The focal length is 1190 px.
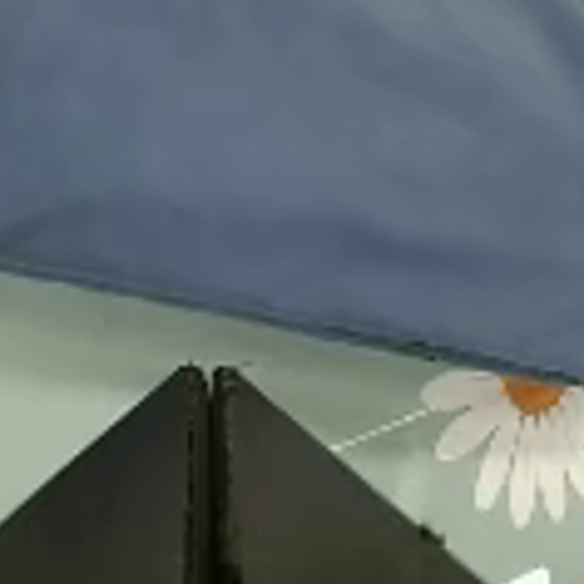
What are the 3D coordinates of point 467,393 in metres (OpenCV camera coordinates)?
(0.066, 0.038, 0.455)

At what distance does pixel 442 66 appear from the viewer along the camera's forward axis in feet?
1.43

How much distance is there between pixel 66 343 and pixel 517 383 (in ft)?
0.63

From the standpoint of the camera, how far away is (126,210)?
0.36 meters

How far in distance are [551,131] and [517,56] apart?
1.27 inches

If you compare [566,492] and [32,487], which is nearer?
[32,487]

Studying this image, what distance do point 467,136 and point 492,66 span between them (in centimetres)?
2.9

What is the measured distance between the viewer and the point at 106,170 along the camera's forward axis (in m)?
0.35

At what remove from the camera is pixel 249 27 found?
391mm

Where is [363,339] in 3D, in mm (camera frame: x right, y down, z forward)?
(25, 16, 422)

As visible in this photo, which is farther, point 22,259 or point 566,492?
point 566,492

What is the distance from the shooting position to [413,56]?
1.410 feet

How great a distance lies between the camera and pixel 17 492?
1.139 feet

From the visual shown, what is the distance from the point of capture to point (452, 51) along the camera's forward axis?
439 mm

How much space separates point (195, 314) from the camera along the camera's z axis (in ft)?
1.27

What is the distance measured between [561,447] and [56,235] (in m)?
0.24

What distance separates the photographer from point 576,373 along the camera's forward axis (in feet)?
1.54

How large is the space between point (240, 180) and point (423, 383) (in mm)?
109

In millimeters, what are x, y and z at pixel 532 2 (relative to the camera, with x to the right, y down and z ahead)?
(92, -112, 458)
